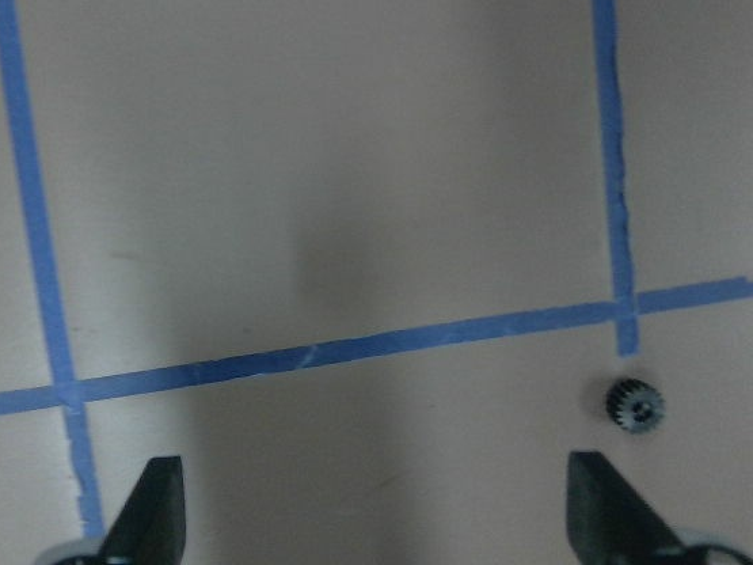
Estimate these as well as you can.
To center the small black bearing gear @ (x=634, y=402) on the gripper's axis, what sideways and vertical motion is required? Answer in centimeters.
right by 12.2 cm and down by 2.5 cm
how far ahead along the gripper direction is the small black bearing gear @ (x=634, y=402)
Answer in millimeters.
approx. 111 mm
